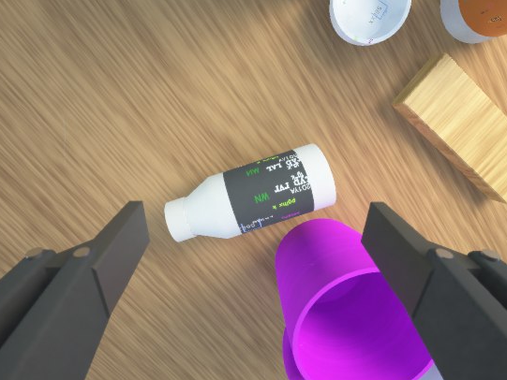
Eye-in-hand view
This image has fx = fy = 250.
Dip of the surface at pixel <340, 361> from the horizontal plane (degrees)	88°
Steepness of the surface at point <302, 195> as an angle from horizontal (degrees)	6°
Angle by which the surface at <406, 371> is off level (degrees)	89°
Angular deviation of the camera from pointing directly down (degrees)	16°
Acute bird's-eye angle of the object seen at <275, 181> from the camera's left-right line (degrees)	17°
